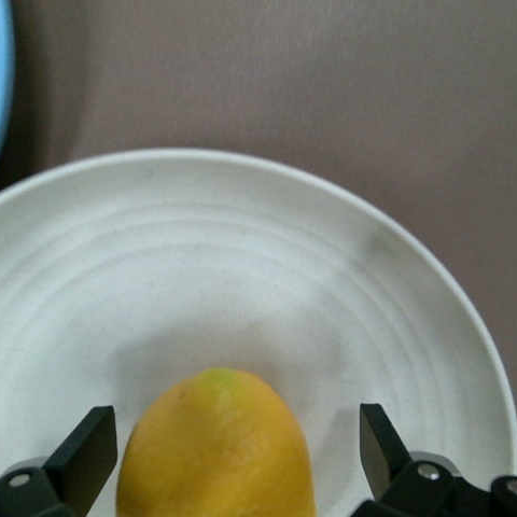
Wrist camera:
The left/right displacement of the lemon at (215, 446) relative to the tool tip is 0.4cm left.
The left/right gap between the gripper fingers and the pink-beige plate at (241, 268) measures 0.2cm right.
